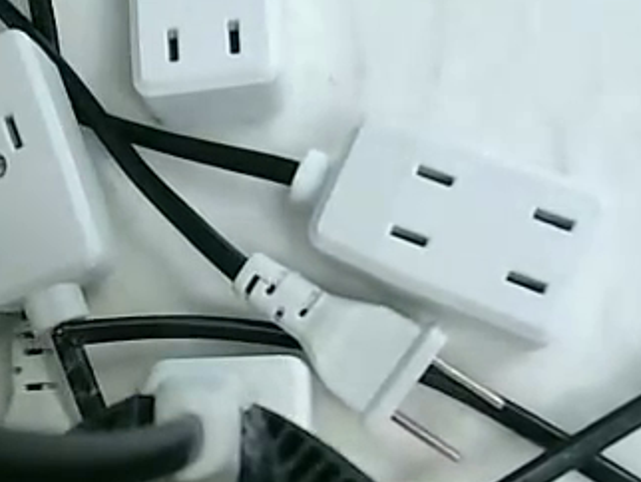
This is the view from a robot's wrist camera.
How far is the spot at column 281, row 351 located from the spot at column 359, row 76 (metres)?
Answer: 0.060
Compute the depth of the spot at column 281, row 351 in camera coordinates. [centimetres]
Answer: 17.9
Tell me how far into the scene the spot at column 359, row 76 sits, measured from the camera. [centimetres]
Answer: 19.3
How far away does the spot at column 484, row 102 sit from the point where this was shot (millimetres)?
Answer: 189
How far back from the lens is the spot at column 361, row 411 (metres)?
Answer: 0.165
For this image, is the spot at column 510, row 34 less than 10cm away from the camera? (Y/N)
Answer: N.
